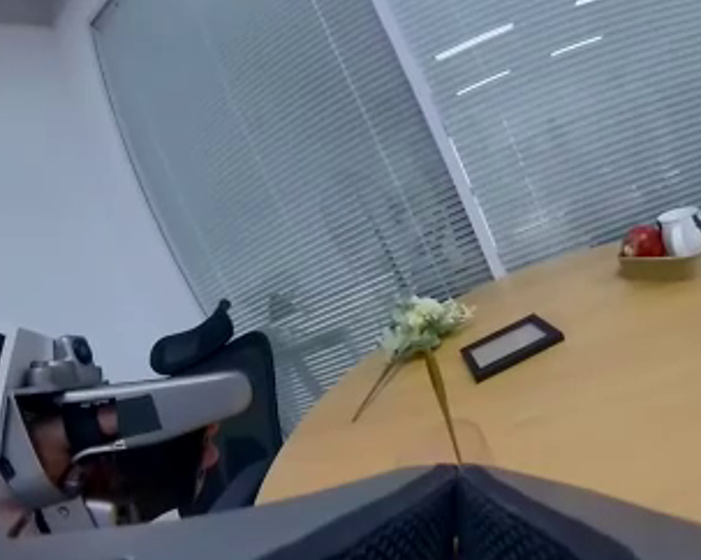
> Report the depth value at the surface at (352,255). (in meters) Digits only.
1.094
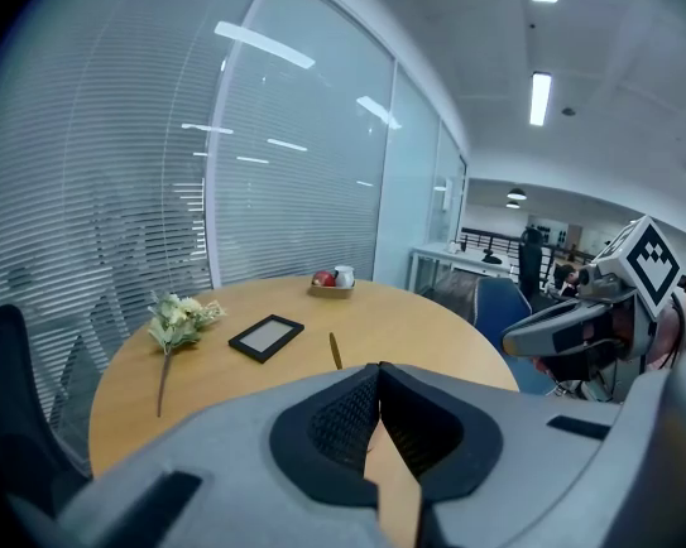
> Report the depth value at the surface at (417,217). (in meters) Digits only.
1.880
